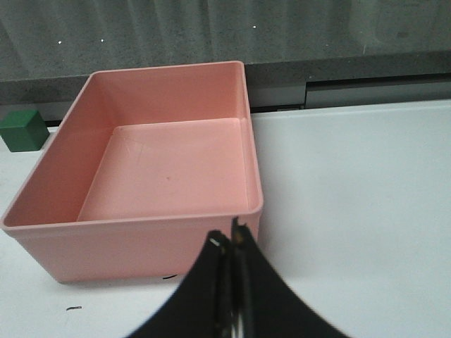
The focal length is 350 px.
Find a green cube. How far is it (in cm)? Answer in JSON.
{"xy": [24, 132], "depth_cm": 54.3}
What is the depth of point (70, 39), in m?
0.683
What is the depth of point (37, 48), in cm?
65.8
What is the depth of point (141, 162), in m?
0.520
